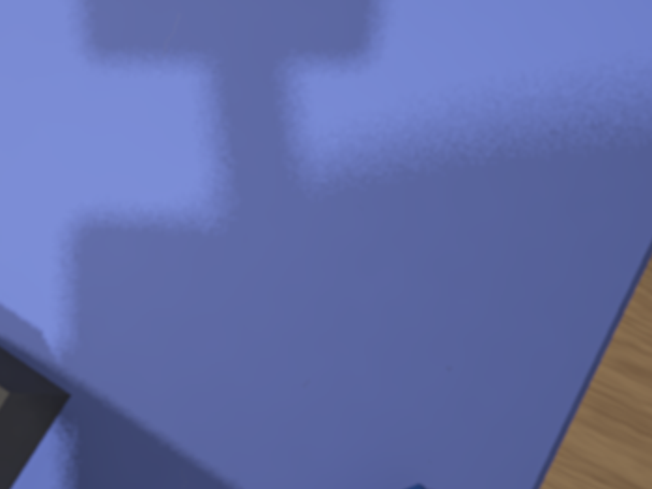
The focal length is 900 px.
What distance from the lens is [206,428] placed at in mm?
214

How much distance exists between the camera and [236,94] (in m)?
0.228

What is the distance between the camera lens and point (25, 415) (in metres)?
0.191

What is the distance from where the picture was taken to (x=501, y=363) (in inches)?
8.48

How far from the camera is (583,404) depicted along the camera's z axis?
824 millimetres

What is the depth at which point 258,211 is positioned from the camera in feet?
0.731

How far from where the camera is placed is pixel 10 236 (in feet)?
0.732
